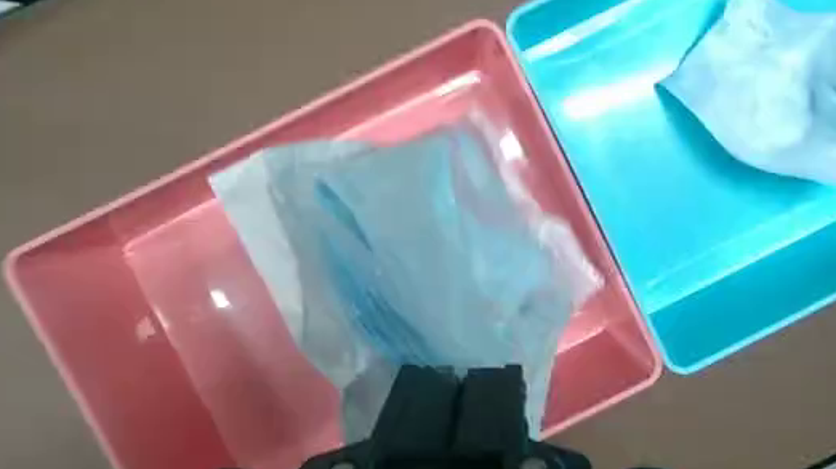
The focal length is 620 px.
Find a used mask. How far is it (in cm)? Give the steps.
Pixel: (782, 87)
Opposite edges: (757, 169), (813, 12)
Size in the image = √((813 - 757)² + (169 - 12)²) = 167 px
Real size ≈ 11.7 cm
Distance from the camera = focal length · real size / size in the image = 620 · 11.7 / 167 = 43.4 cm
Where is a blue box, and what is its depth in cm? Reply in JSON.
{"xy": [734, 253], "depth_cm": 47.0}
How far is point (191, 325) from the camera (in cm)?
45.9
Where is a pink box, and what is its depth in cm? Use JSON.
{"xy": [175, 341], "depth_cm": 45.9}
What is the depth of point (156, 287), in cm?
45.6
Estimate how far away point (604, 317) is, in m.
0.463
